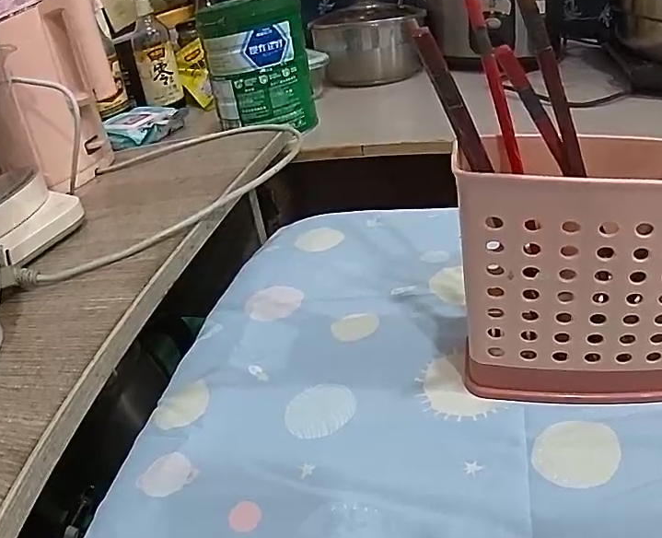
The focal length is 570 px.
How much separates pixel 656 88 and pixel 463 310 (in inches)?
22.47

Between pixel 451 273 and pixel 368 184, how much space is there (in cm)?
28.8

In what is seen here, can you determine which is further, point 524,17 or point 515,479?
point 515,479

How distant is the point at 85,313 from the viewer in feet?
1.28

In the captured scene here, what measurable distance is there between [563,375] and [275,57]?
50.1 cm

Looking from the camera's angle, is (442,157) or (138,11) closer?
(442,157)

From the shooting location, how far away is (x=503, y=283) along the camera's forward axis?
291mm

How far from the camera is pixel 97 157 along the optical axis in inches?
26.42

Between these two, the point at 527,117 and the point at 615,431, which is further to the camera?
the point at 527,117

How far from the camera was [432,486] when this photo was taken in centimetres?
28.4

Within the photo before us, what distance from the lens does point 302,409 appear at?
0.35m

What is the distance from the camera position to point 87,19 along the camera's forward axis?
561 mm

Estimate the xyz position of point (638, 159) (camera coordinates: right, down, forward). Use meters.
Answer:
(0.172, -0.070, 0.290)

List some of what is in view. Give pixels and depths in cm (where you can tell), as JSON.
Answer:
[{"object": "kettle", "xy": [5, 157], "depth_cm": 59.6}, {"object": "pink perforated utensil holder", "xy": [613, 276], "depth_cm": 26.6}, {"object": "blue planet-print cloth", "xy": [420, 525], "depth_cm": 26.4}, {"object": "rice cooker", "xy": [484, 0]}]

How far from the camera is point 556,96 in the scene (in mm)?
230

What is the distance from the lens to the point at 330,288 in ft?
1.52

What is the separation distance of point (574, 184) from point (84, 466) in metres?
0.52

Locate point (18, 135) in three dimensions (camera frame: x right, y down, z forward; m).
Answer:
(-0.350, -0.163, 0.555)
